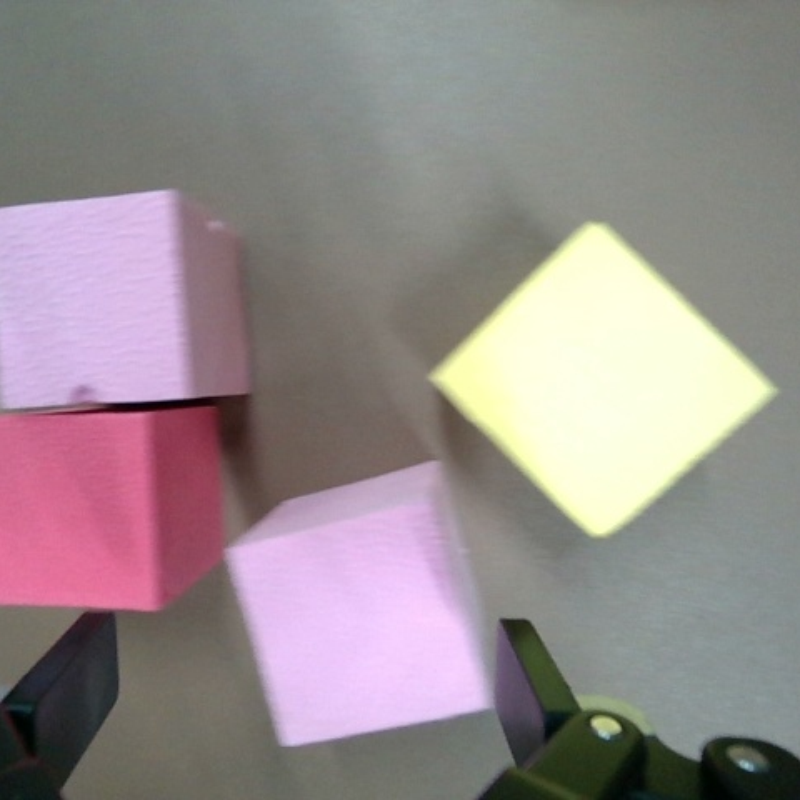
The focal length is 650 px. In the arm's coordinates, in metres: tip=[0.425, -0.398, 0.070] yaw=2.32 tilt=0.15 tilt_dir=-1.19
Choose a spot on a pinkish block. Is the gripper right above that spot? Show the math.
Pinkish block: pixel (97, 504)
Where the gripper would land: (318, 630)
Error right in the image ≈ -0.066 m
Error up in the image ≈ 0.034 m
Image right, in the arm's axes = (cos(yaw), sin(yaw)) = (cos(2.32), sin(2.32)) = (-0.681, 0.732)
Image up, in the arm's axes = (-sin(yaw), cos(yaw)) = (-0.732, -0.681)
Move = error right × image right + error up × image up = -0.066 × (-0.681, 0.732) + 0.034 × (-0.732, -0.681) = (0.020, -0.071) m
New position = tip + move = (0.425, -0.398) + (0.020, -0.071) = (0.445, -0.469) m
Length of the move = √(0.020² + (-0.071)²) = 0.074 m
Lined up (within 0.02 m)? 0.074 ≥ 0.02, so no
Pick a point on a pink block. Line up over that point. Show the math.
Pink block: pixel (115, 299)
Where the gripper would land: (318, 630)
Error right in the image ≈ -0.058 m
Error up in the image ≈ 0.093 m
Image right, in the arm's axes = (cos(yaw), sin(yaw)) = (cos(2.32), sin(2.32)) = (-0.681, 0.732)
Image up, in the arm's axes = (-sin(yaw), cos(yaw)) = (-0.732, -0.681)
Move = error right × image right + error up × image up = -0.058 × (-0.681, 0.732) + 0.093 × (-0.732, -0.681) = (-0.029, -0.106) m
New position = tip + move = (0.425, -0.398) + (-0.029, -0.106) = (0.396, -0.504) m
Length of the move = √((-0.029)² + (-0.106)²) = 0.110 m
Lined up to begin with (within 0.02 m)? 0.110 ≥ 0.02, so no
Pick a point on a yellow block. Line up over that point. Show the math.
Yellow block: pixel (600, 382)
Where the gripper would land: (318, 630)
Error right in the image ≈ 0.076 m
Error up in the image ≈ 0.066 m
Image right, in the arm's axes = (cos(yaw), sin(yaw)) = (cos(2.32), sin(2.32)) = (-0.681, 0.732)
Image up, in the arm's axes = (-sin(yaw), cos(yaw)) = (-0.732, -0.681)
Move = error right × image right + error up × image up = 0.076 × (-0.681, 0.732) + 0.066 × (-0.732, -0.681) = (-0.100, 0.011) m
New position = tip + move = (0.425, -0.398) + (-0.100, 0.011) = (0.325, -0.387) m
Length of the move = √((-0.100)² + 0.011²) = 0.101 m
Lined up to begin with (within 0.02 m)? 0.101 ≥ 0.02, so no
